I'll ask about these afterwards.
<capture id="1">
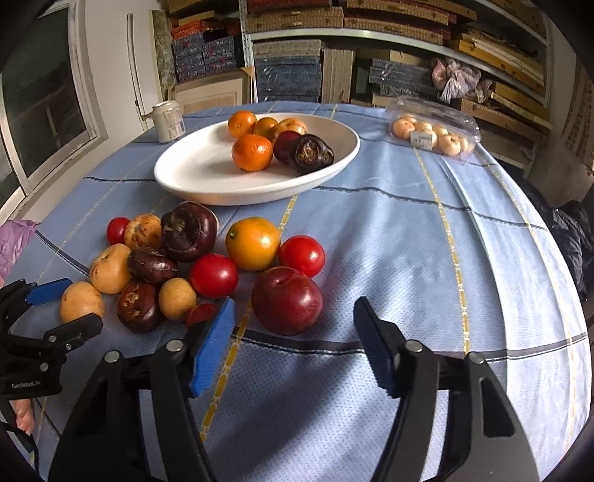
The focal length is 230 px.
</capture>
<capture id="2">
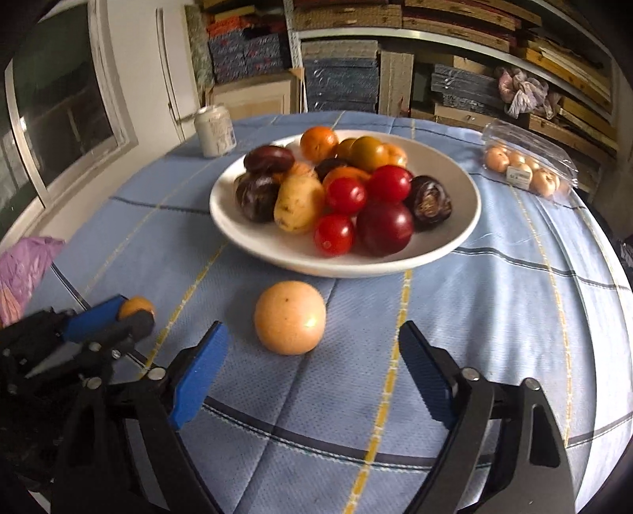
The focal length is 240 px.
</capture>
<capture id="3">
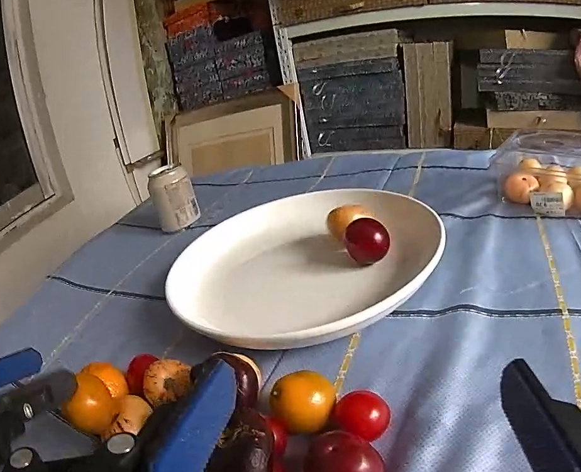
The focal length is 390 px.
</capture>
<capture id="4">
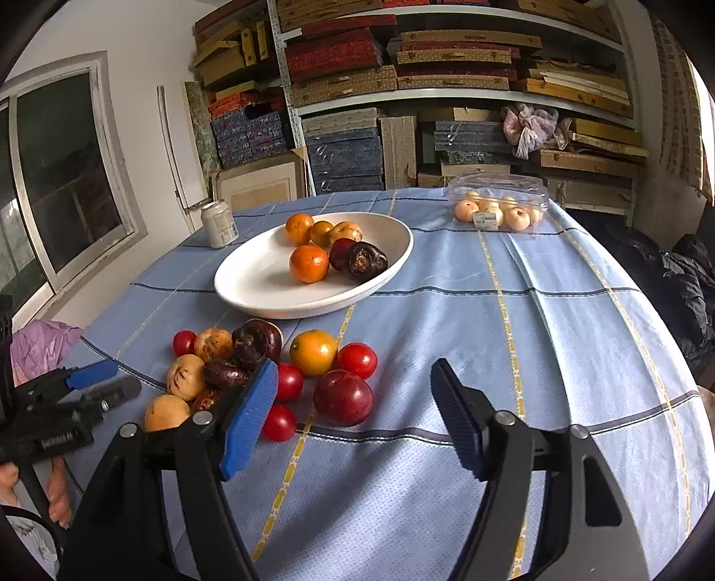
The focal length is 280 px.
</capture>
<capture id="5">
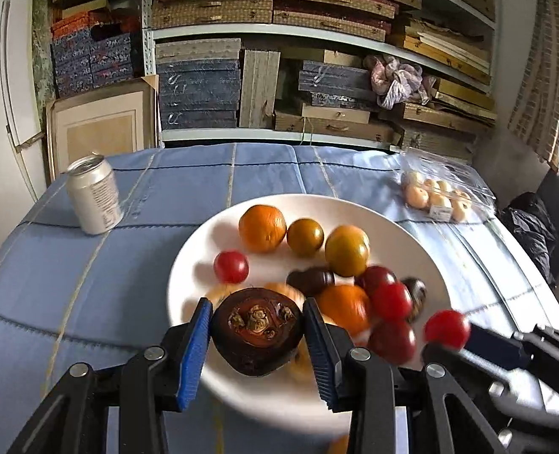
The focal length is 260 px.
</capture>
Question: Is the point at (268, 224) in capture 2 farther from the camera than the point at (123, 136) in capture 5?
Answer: no

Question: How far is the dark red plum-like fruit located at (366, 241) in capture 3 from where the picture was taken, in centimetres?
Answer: 33.6 cm

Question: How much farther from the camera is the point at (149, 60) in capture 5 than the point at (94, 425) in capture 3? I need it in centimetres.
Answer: 71.2 cm

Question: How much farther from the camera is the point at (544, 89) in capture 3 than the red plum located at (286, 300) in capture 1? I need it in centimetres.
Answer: 90.2 cm

